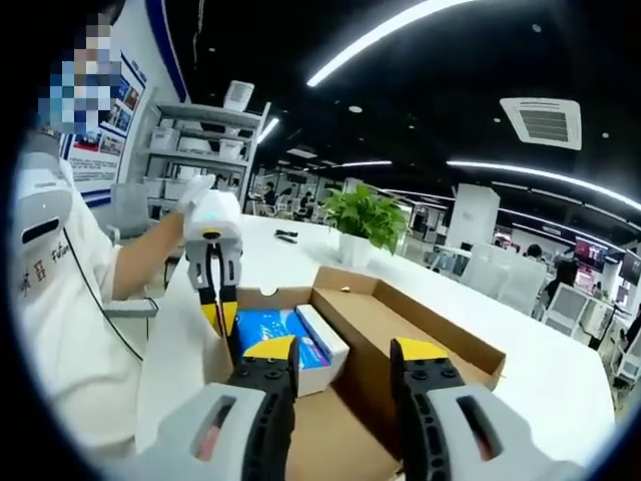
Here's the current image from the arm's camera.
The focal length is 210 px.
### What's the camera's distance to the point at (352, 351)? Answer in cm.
24.6 cm

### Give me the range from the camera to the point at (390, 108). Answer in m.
2.691 m

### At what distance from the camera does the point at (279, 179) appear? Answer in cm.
515.6 cm

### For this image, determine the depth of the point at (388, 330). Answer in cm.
28.2 cm

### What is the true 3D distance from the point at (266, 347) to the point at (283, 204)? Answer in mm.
5339 mm

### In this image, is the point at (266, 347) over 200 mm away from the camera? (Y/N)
N

